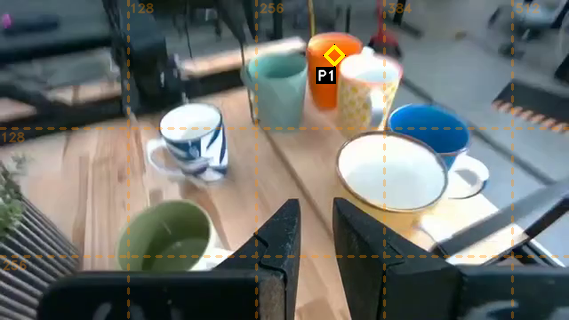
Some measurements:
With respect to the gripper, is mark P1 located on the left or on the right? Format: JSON {"answer": "right"}
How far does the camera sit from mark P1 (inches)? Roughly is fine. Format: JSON {"answer_in": 18}
